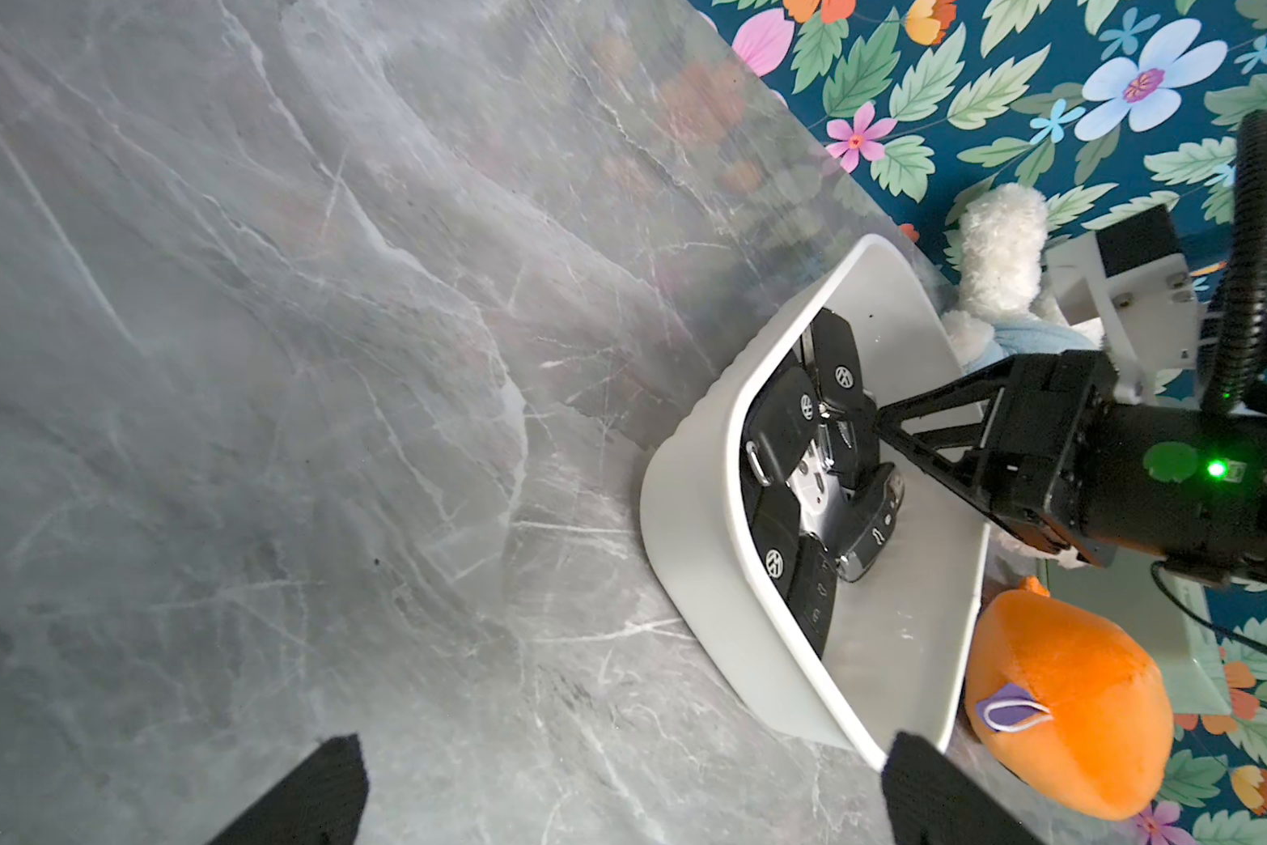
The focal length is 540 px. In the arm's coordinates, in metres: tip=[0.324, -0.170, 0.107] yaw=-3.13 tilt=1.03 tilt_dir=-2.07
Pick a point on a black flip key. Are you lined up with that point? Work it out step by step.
Black flip key: pixel (777, 521)
Where the gripper would land if lowered vertically: (437, 733)
Gap right in the picture ~ 0.141 m
Gap up in the picture ~ 0.079 m
Picture right, in the arm's axes = (cos(yaw), sin(yaw)) = (cos(-3.13), sin(-3.13)) = (-1.000, -0.012)
Picture up, in the arm's axes = (-sin(yaw), cos(yaw)) = (0.012, -1.000)
Move = gap right * picture right + gap up * picture up = 0.141 * (-1.000, -0.012) + 0.079 * (0.012, -1.000) = (-0.140, -0.081) m
Goal = tip + move = (0.324, -0.170) + (-0.140, -0.081) = (0.184, -0.251) m
Distance to move = sqrt((-0.140)**2 + (-0.081)**2) = 0.162 m
Lined up (within 0.02 m)? 0.162 >= 0.02, so no
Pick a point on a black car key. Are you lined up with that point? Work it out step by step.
Black car key: pixel (782, 417)
Where the gripper would land if lowered vertically: (437, 733)
Gap right in the picture ~ 0.132 m
Gap up in the picture ~ 0.121 m
Picture right, in the arm's axes = (cos(yaw), sin(yaw)) = (cos(-3.13), sin(-3.13)) = (-1.000, -0.012)
Picture up, in the arm's axes = (-sin(yaw), cos(yaw)) = (0.012, -1.000)
Move = gap right * picture right + gap up * picture up = 0.132 * (-1.000, -0.012) + 0.121 * (0.012, -1.000) = (-0.131, -0.123) m
Goal = tip + move = (0.324, -0.170) + (-0.131, -0.123) = (0.193, -0.293) m
Distance to move = sqrt((-0.131)**2 + (-0.123)**2) = 0.180 m
Lined up (within 0.02 m)? 0.180 >= 0.02, so no
